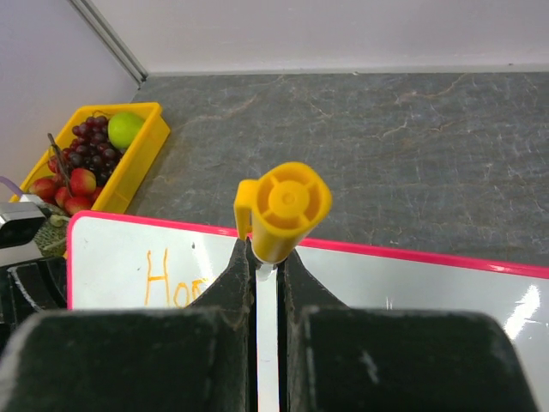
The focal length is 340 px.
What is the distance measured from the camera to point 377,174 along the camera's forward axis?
44.9cm

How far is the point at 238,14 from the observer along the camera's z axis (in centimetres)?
58.8

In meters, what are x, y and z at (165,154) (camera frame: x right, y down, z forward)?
(-0.202, -0.097, 0.629)

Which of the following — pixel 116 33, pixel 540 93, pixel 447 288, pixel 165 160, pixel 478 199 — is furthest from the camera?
pixel 116 33

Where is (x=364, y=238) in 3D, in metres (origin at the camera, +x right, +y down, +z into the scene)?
(0.111, 0.038, 0.410)

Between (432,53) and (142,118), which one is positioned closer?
(432,53)

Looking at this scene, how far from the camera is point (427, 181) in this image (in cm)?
41.9

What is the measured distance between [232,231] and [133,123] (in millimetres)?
481

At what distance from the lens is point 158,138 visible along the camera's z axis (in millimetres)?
628

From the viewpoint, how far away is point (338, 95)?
54.8cm

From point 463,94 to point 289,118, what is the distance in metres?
0.258

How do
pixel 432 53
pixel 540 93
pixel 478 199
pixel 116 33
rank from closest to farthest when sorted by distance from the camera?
pixel 478 199, pixel 540 93, pixel 432 53, pixel 116 33

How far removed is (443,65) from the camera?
50.4 centimetres

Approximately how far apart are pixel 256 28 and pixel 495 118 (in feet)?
1.373

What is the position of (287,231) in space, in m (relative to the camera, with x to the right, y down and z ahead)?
(0.003, 0.005, 0.062)

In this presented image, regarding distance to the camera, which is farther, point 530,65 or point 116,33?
point 116,33

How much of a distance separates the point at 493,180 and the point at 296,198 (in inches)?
16.58

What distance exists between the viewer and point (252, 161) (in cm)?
54.1

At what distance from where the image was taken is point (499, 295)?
179mm

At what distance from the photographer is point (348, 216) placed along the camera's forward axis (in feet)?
1.419

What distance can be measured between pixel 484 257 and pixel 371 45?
0.375 metres

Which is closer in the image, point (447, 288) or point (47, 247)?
point (447, 288)

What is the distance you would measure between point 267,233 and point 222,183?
1.582ft
